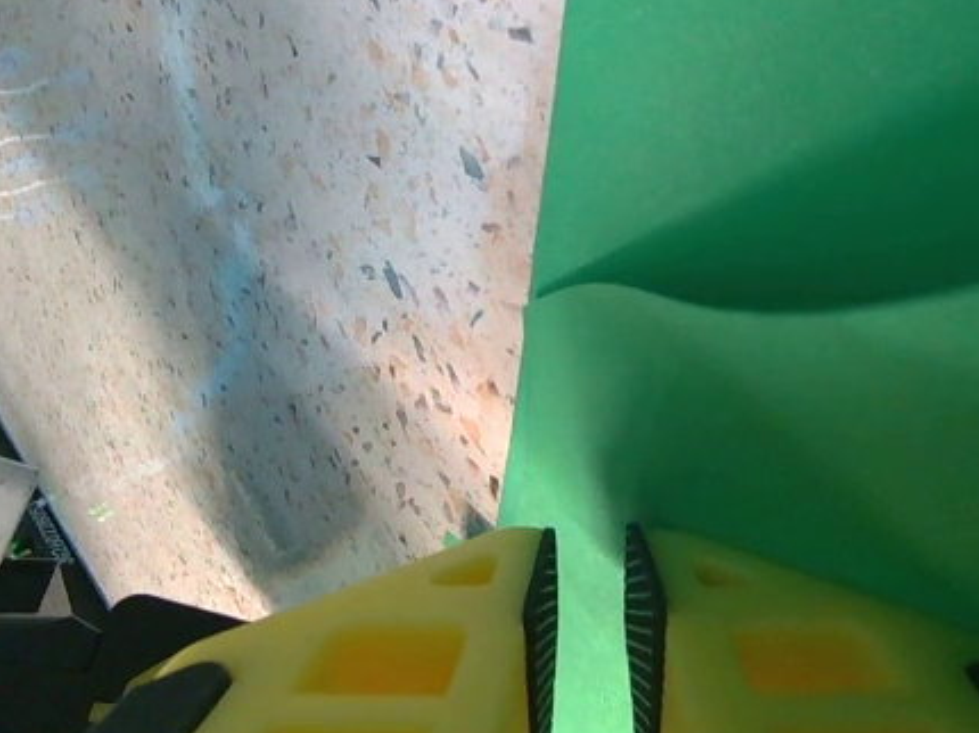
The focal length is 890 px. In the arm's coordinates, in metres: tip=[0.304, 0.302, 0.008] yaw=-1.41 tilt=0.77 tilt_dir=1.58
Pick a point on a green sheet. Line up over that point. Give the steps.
Green sheet: at (934, 64)
Spot straight below the gripper: (616, 554)
Error right in the picture ~ 0.028 m
Error up in the picture ~ 0.054 m
Picture right, in the arm's axes = (cos(yaw), sin(yaw)) = (cos(-1.41), sin(-1.41)) = (0.160, -0.987)
Picture up, in the arm's axes = (-sin(yaw), cos(yaw)) = (0.987, 0.160)
Move = error right * picture right + error up * picture up = 0.028 * (0.160, -0.987) + 0.054 * (0.987, 0.160) = (0.058, -0.019) m
Target = tip + move = (0.304, 0.302) + (0.058, -0.019) = (0.362, 0.283) m
Distance to move = sqrt(0.058**2 + (-0.019)**2) = 0.061 m
Lined up before moving (within 0.02 m)? 0.061 >= 0.02, so no
